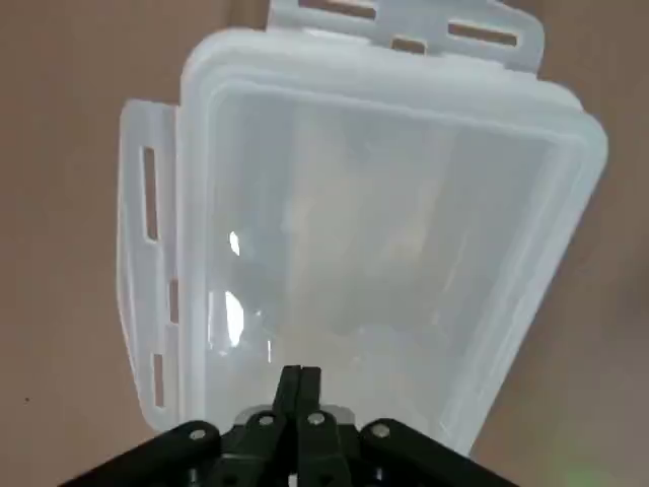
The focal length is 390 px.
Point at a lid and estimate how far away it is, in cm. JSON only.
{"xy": [375, 203], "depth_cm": 24.1}
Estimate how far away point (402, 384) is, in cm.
28.3
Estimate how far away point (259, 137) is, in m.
0.202
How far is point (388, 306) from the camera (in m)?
0.273
